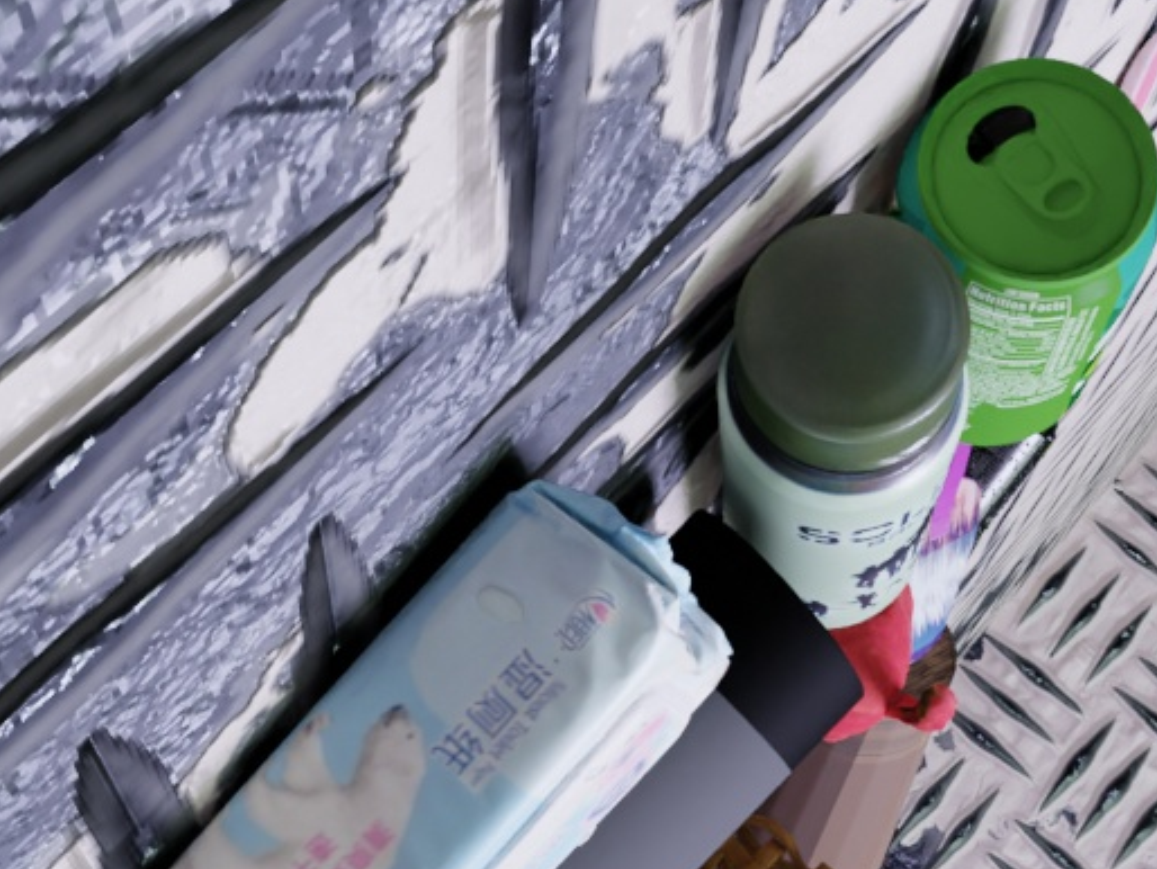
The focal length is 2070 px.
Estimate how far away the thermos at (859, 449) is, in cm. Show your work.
Opposite edges: (849, 213), (833, 632)
Physical size across the line of sight ≈ 13.6 cm
Size in pixels = √((849 − 833)² + (632 − 213)²) = 419 px
Distance from the camera = focal length × physical size ÷ size in pixels = 2070 × 13.6 ÷ 419 = 67.2 cm
